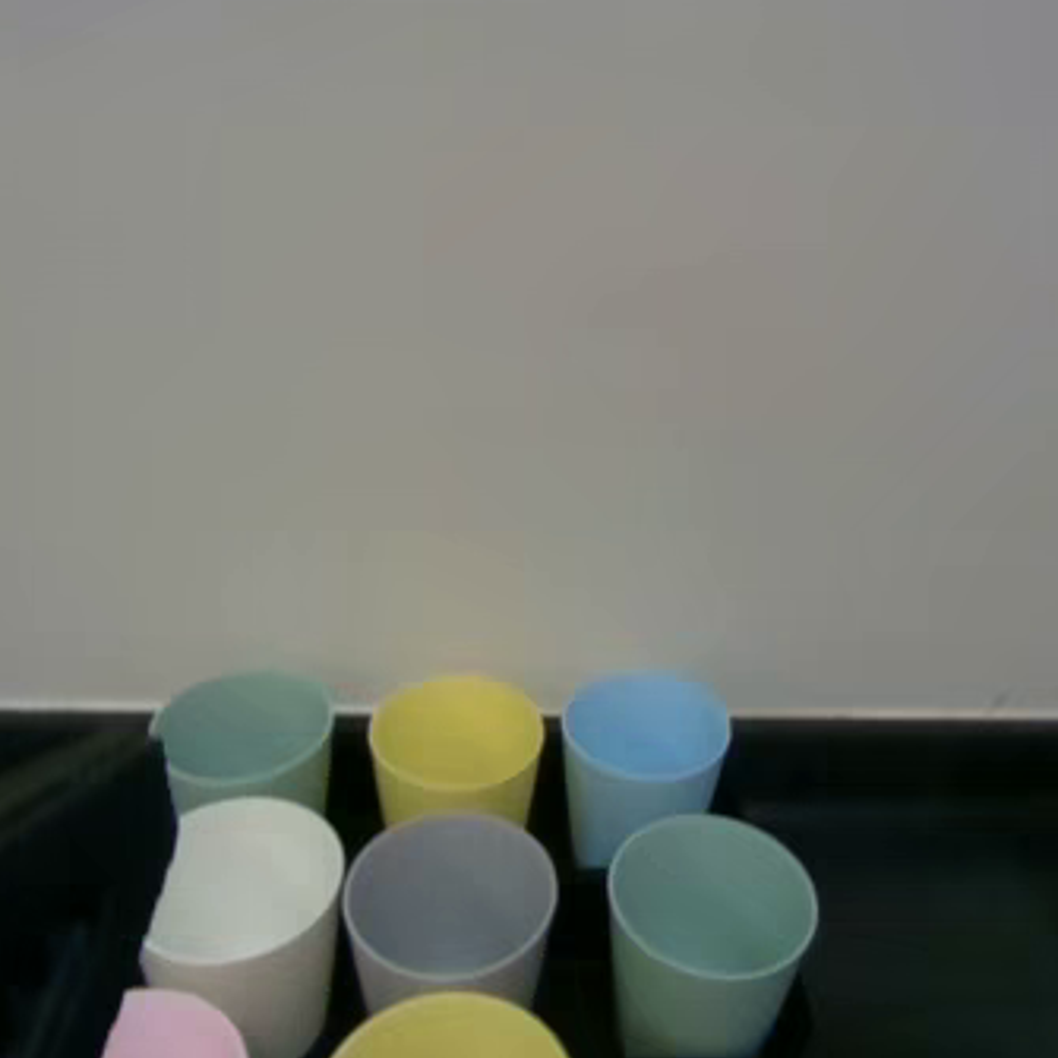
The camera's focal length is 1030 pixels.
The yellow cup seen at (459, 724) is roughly 7 cm across.
